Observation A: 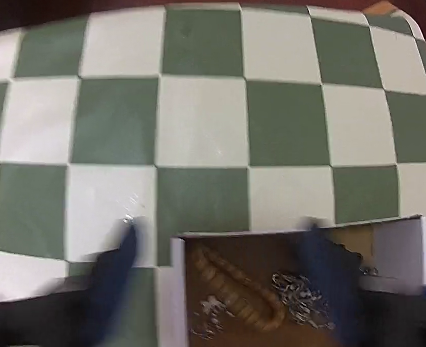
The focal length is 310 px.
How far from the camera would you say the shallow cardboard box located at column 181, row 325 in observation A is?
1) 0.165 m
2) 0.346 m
1
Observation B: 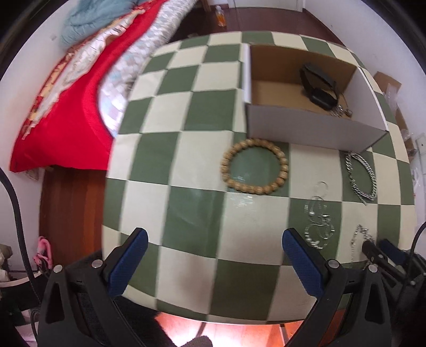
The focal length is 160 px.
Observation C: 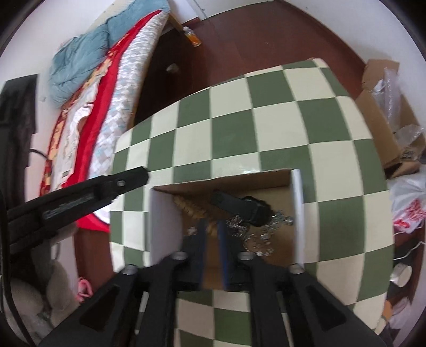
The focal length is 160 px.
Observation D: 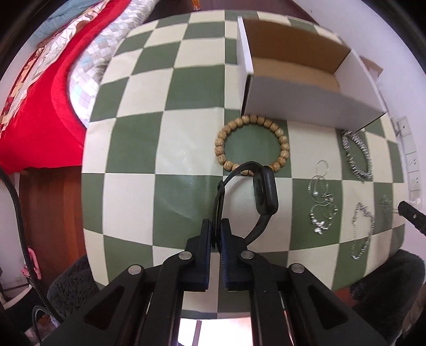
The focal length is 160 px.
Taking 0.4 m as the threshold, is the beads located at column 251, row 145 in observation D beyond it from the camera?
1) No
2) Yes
1
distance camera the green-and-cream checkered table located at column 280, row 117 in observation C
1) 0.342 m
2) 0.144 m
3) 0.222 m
3
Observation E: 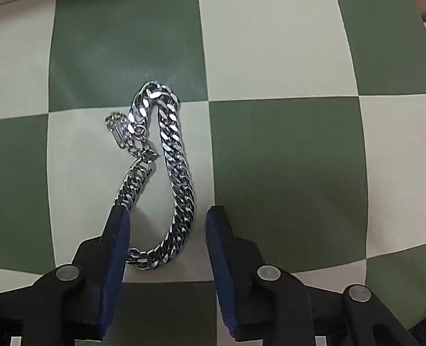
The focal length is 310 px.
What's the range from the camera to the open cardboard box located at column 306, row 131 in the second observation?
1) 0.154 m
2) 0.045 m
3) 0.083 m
1
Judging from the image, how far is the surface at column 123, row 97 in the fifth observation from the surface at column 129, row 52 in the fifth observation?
0.022 m.
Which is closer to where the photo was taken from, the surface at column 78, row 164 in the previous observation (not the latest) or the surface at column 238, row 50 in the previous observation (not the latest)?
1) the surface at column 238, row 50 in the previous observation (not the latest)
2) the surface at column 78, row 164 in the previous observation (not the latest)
1
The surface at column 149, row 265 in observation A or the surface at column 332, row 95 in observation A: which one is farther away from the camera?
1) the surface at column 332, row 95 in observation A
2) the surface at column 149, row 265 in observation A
1
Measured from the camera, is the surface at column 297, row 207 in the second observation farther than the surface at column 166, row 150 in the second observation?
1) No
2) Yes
1
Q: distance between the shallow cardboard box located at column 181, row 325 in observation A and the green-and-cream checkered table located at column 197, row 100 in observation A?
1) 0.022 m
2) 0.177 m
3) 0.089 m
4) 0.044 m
2
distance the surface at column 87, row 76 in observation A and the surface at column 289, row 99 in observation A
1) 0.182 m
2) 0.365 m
1
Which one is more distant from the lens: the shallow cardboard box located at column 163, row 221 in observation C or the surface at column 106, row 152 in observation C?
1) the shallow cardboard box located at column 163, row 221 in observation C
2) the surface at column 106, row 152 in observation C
2
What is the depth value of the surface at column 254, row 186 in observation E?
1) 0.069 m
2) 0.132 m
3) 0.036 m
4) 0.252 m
2
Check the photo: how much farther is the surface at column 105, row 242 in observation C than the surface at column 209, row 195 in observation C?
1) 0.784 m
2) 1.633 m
1
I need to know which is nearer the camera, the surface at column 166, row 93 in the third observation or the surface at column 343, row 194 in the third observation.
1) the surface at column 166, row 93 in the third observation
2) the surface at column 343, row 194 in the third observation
2
